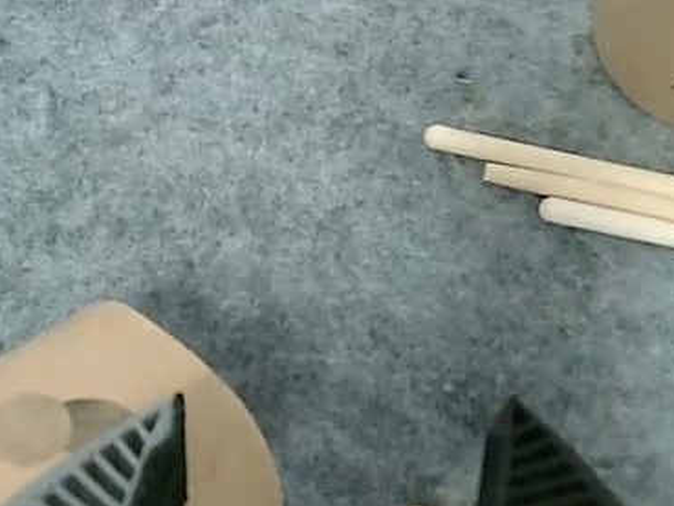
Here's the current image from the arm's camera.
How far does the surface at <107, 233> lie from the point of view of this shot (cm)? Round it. 16
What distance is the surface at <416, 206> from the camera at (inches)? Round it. 7
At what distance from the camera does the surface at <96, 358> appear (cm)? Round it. 13
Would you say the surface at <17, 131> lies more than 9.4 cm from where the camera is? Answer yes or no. yes
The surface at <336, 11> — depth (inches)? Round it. 7
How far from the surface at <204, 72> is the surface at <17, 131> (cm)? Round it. 4
